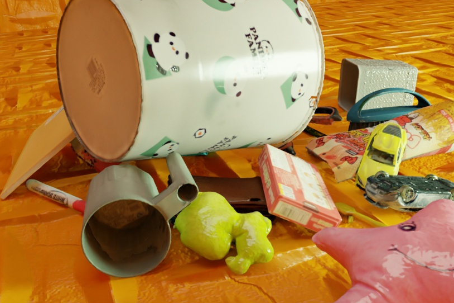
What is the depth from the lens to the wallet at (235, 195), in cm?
60.0
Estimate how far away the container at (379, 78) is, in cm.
92.9
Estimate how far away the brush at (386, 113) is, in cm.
80.7
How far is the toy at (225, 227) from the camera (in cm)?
51.2
